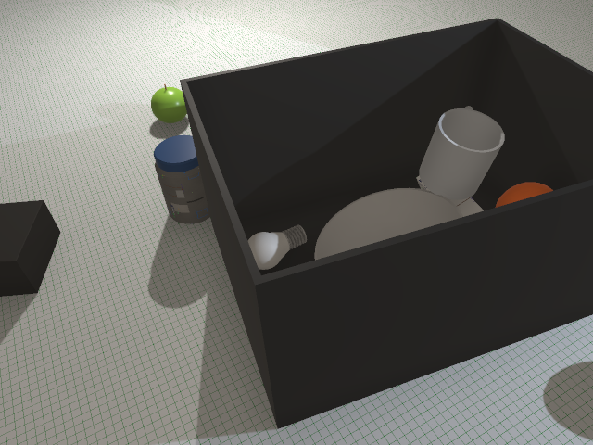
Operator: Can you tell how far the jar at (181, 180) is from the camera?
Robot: 61.6 cm
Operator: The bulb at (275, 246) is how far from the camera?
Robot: 58.3 cm
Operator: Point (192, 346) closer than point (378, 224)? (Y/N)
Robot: Y
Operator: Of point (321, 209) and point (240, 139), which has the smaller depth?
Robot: point (240, 139)
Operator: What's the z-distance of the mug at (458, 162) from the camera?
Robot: 54.2 cm
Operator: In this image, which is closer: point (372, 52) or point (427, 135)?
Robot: point (372, 52)
